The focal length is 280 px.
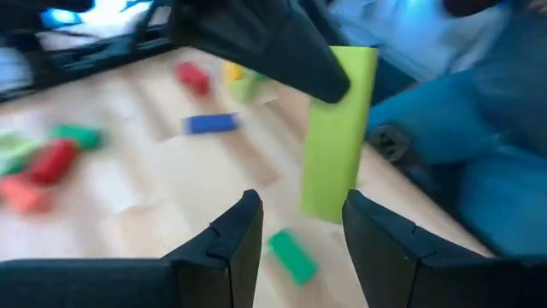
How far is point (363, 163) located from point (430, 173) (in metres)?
0.09

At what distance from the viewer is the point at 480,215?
2.227ft

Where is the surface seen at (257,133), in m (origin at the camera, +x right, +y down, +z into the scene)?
(-0.029, -0.037, 0.434)

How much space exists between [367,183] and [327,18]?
11.74 inches

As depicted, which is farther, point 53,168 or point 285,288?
point 53,168

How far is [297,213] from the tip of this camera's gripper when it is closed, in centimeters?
25.3

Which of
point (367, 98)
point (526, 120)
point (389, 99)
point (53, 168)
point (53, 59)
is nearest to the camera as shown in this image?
point (367, 98)

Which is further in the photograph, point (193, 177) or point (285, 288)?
point (193, 177)

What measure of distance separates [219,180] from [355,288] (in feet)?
0.70

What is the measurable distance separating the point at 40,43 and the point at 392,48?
2.14 meters

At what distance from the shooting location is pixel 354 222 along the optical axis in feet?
0.30

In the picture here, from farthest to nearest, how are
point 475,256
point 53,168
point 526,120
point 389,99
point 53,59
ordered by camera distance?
point 389,99 → point 526,120 → point 53,59 → point 53,168 → point 475,256

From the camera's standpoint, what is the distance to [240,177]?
1.261ft

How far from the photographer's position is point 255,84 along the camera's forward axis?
1.637ft

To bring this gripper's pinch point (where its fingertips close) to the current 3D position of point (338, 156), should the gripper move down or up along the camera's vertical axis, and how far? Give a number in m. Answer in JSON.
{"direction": "up", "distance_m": 0.019}

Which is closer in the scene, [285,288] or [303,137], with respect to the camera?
[285,288]

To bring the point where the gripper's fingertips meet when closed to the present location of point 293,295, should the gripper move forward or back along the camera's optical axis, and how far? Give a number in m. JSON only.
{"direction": "forward", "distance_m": 0.188}

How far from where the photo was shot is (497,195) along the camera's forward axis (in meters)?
0.67

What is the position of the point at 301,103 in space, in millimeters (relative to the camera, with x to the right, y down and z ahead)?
(43, -93, 479)

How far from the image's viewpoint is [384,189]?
383 mm

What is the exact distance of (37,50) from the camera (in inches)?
16.97

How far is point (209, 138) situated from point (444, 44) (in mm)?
754

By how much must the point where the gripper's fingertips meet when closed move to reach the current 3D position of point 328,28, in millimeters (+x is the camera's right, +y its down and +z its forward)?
(14, -78, 17)

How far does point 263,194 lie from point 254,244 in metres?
0.29

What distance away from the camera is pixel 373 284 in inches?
3.12

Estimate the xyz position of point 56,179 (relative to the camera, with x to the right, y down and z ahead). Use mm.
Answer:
(-288, 30, 360)

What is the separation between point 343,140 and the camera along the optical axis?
0.12 m
